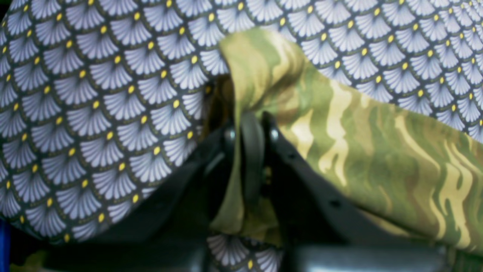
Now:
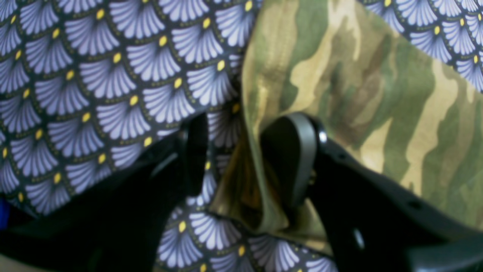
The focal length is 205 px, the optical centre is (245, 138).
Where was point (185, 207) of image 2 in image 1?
hidden
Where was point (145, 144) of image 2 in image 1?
[119, 168]
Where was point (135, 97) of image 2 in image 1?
[110, 133]
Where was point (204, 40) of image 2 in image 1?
[162, 86]
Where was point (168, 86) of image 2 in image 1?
[136, 122]
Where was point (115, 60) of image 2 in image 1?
[94, 107]
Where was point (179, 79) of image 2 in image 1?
[144, 117]
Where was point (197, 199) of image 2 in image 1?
hidden
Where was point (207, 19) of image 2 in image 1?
[164, 71]
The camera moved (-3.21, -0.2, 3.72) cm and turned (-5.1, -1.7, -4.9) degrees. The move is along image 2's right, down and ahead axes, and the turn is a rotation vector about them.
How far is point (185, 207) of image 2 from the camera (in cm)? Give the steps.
In image 1: hidden, so can't triangulate
Depth by eye ≈ 12.3 cm
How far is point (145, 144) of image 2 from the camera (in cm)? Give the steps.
In image 1: (119, 168)
Lens distortion: small
Without the rotation = (119, 168) rotated by (5.1, 1.7, 4.9) degrees = (127, 139)
Disparity in x = 127 - 145 = -18 px
Pixels from centre = 127 - 245 = -118 px
Depth = (focal length * move right - pixels from centre * move ahead) / disparity = (205 * (-3.21) - (-118) * 3.72) / (-18) = (-658.05 - (-438.96)) / (-18) = -219.09 / (-18) = 12.2 cm
